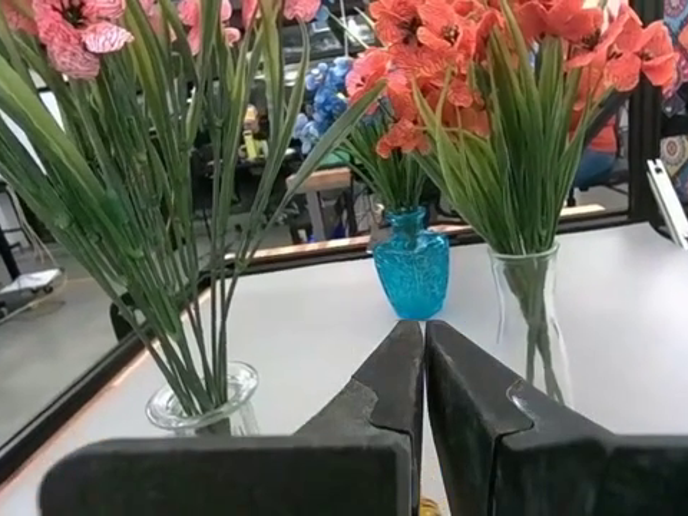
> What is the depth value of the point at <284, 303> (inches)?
approximately 26.1 in
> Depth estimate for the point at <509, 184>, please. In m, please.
approximately 0.275 m
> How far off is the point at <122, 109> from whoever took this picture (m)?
approximately 0.177 m
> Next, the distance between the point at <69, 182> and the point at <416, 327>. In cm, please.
approximately 13.7 cm
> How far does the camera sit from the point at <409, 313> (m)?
approximately 0.534 m
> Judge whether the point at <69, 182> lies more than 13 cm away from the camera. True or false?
true
